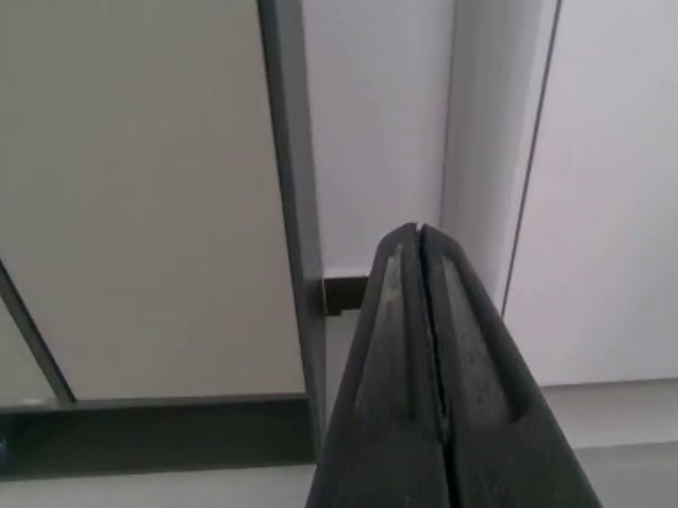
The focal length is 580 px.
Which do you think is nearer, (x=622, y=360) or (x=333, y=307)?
(x=622, y=360)

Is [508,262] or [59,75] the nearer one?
[59,75]

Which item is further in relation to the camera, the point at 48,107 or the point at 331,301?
the point at 331,301

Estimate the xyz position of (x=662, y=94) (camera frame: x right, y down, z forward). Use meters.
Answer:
(0.226, -0.111, 0.391)

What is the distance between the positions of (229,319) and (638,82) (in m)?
0.373

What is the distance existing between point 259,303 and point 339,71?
0.949 feet

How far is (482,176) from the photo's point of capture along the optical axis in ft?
1.630

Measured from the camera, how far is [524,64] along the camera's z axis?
38.6 cm

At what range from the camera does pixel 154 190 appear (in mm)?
426

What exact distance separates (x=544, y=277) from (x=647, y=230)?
0.299ft

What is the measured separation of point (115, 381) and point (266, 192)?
26.8 centimetres

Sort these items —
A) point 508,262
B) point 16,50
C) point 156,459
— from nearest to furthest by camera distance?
point 16,50 < point 508,262 < point 156,459

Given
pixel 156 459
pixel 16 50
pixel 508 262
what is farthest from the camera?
pixel 156 459

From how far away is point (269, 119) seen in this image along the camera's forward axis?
0.396 m

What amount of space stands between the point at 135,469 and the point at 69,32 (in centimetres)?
49.4

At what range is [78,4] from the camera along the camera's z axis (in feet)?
1.095

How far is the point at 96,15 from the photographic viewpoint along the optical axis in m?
0.339

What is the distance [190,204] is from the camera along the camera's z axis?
0.437 m

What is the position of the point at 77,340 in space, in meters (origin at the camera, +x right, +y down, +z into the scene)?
(-0.233, 0.078, 0.528)

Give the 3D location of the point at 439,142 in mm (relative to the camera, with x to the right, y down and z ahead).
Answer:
(124, -135, 700)

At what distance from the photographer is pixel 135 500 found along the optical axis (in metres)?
0.646

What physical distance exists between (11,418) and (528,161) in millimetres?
635

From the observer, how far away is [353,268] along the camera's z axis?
2.710 feet
